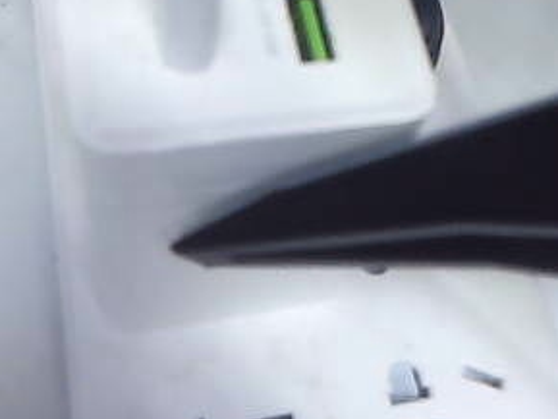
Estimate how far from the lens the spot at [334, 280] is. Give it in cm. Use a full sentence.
The depth of the spot at [334, 280] is 16.4cm.
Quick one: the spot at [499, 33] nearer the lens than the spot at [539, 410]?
No.
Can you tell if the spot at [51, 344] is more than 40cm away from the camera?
No.
